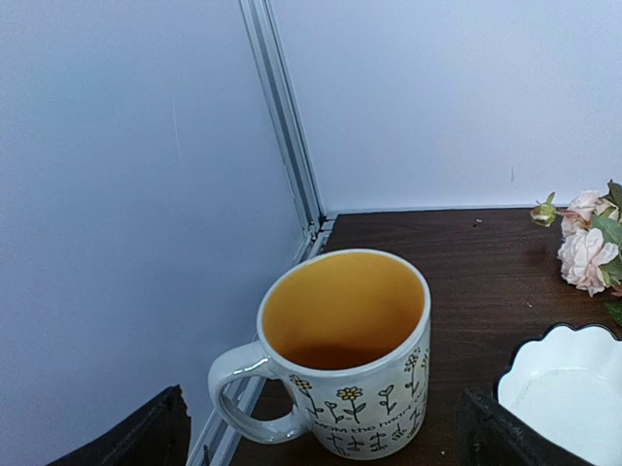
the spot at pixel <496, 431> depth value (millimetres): 67
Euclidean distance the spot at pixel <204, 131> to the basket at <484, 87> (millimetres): can't see any basket
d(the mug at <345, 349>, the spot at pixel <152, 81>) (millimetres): 261
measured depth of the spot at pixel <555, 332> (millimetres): 185
